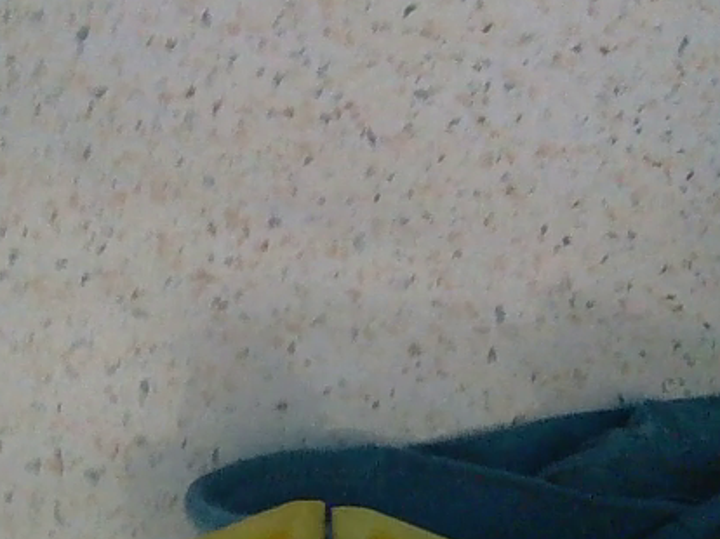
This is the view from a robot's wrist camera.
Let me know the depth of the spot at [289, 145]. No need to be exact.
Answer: 0.19 meters
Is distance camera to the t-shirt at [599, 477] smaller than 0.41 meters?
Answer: yes
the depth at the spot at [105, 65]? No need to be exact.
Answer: 0.18 meters
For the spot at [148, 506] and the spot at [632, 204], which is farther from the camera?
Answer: the spot at [632, 204]
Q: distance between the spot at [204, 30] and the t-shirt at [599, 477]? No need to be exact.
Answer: 0.16 meters
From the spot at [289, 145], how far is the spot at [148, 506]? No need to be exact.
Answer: 0.10 meters
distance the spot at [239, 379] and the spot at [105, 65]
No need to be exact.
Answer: 0.09 meters
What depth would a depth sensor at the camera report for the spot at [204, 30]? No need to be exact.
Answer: 0.19 meters
